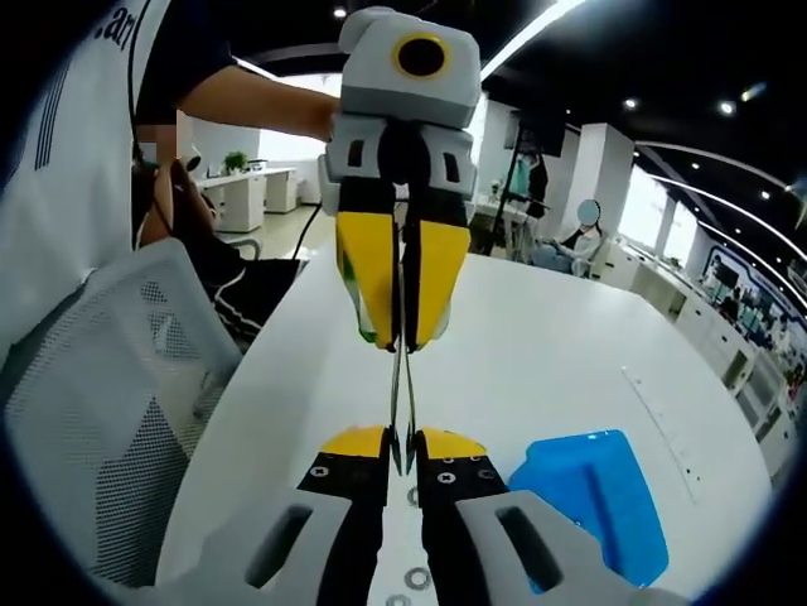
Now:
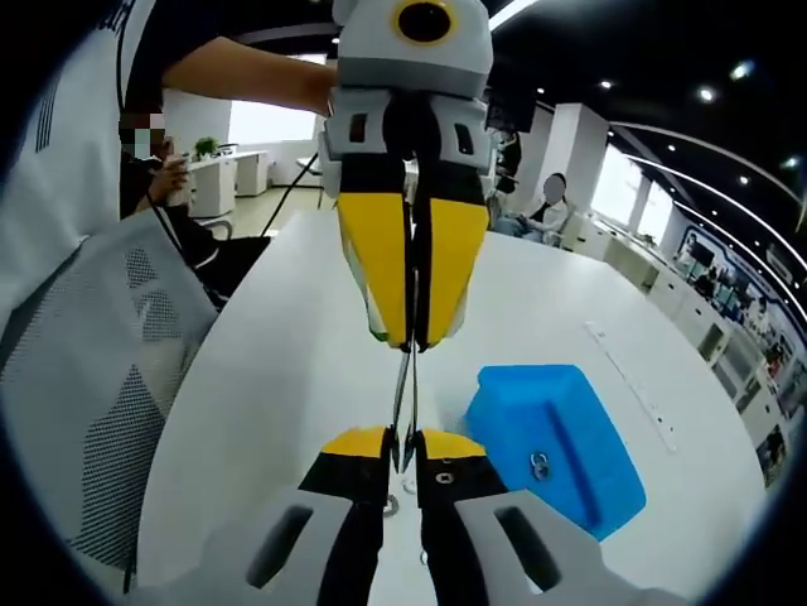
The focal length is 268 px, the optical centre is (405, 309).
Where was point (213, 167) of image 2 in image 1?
[242, 182]
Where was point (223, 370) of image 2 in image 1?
[246, 418]
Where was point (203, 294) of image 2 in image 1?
[223, 329]
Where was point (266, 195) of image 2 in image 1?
[296, 212]
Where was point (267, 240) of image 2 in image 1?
[297, 263]
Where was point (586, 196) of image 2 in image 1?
[614, 220]
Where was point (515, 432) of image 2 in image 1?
[554, 493]
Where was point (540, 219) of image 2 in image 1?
[571, 245]
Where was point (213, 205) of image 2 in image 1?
[242, 220]
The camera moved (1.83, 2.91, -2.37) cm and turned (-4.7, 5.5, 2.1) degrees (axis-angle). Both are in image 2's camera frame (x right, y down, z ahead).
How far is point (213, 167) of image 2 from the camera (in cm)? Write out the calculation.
In image 1: (242, 182)
Lens distortion: too large to triangulate
Depth by eye ≈ 220.5 cm
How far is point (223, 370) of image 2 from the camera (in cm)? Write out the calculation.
In image 1: (246, 418)
Lens distortion: too large to triangulate
Depth by eye ≈ 21.5 cm
